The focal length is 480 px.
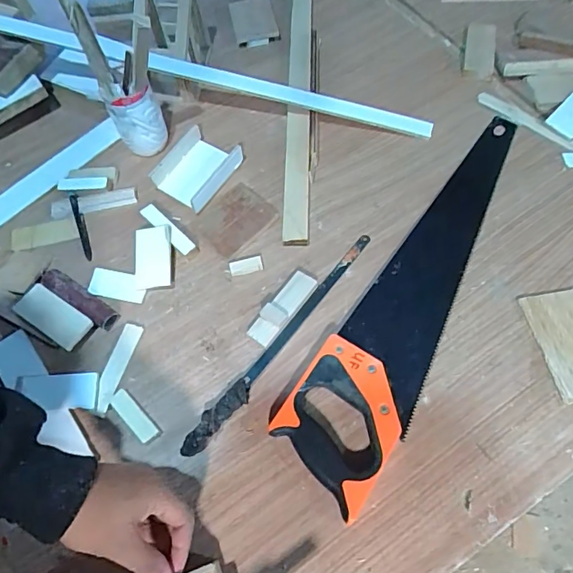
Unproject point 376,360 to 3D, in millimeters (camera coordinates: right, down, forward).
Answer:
(93, 76, 497)

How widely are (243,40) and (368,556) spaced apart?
707mm

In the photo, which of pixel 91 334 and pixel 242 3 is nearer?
pixel 91 334

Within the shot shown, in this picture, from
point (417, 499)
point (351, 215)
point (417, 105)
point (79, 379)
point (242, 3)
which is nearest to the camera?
point (417, 499)

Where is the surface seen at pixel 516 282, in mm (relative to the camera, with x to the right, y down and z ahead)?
(264, -5, 549)

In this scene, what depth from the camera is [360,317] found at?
0.527m

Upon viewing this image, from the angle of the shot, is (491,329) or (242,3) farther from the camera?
(242,3)

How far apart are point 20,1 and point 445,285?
2.311 feet

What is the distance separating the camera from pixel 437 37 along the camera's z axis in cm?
73.0

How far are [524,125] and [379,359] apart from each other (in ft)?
1.310

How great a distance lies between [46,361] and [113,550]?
0.250 meters

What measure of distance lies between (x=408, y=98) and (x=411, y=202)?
6.89 inches

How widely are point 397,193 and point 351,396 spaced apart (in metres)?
0.270

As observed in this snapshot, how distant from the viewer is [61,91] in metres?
0.728

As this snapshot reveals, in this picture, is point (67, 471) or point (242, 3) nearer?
point (67, 471)

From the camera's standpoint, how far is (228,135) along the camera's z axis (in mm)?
671

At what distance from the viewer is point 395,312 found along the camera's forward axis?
0.528 meters

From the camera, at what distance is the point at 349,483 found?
0.444m

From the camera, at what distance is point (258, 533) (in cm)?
45.2

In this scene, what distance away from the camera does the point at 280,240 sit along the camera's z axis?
583mm

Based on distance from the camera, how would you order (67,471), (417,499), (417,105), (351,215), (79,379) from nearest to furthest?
1. (67,471)
2. (417,499)
3. (79,379)
4. (351,215)
5. (417,105)

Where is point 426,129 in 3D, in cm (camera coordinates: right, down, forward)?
(18.7, -21.0, 64.1)

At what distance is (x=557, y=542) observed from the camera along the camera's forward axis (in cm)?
108.5
